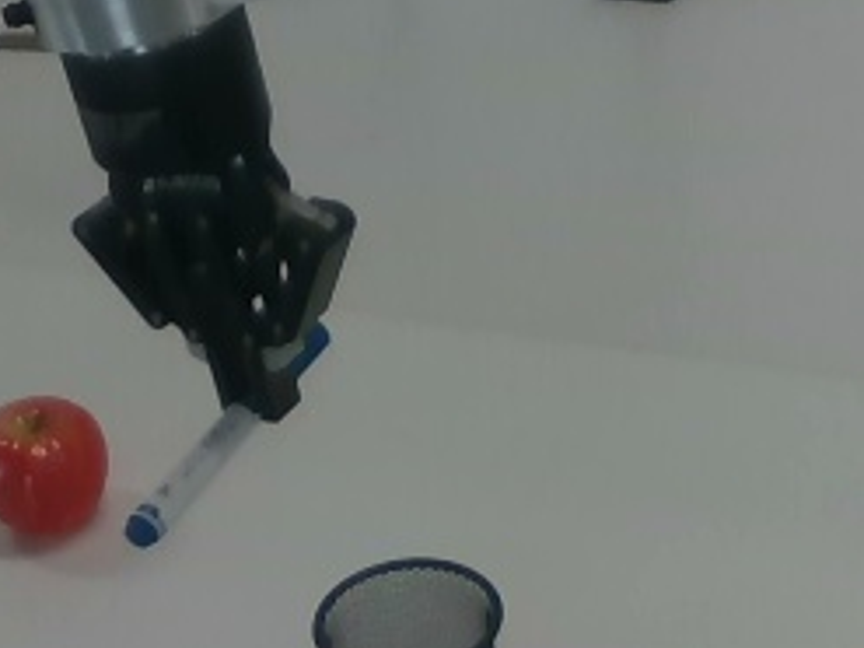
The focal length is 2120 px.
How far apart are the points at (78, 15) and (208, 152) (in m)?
0.072
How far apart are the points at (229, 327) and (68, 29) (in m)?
0.161
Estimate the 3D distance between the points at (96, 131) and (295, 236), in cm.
8.8
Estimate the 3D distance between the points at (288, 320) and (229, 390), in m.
0.059
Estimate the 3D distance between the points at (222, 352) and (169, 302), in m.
0.031
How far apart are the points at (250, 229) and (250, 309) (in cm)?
3.8
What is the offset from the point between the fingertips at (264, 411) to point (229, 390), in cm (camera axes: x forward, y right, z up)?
-1.1, -1.4, 0.9
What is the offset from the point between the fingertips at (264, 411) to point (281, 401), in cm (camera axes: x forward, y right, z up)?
-1.9, 0.8, 0.4
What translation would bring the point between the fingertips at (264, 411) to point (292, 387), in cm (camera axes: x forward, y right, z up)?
-1.6, 1.2, 1.0
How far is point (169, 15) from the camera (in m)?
0.781
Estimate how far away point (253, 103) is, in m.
0.824
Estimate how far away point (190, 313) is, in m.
0.884
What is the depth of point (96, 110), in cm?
81.4
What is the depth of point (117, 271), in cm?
89.4
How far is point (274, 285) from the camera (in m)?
0.877
